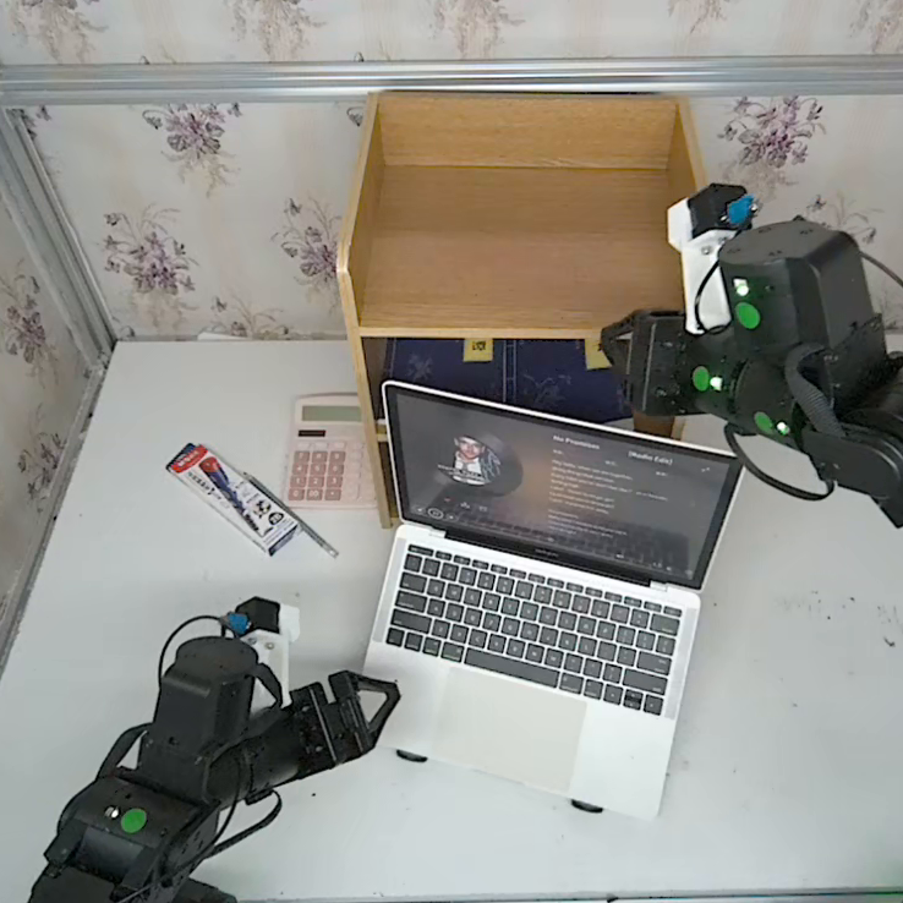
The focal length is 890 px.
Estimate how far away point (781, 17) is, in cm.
95.1
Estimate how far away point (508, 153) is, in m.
0.933
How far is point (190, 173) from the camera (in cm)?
108.5
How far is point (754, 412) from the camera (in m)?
0.513
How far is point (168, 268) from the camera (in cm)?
119.0
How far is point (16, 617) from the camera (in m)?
1.001
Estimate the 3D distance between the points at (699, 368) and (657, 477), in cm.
19.7
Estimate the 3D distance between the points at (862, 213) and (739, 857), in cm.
77.8
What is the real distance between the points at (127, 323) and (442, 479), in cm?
65.6
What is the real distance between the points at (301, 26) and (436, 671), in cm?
68.7
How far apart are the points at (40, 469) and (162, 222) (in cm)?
34.4
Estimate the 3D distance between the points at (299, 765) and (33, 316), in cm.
71.3
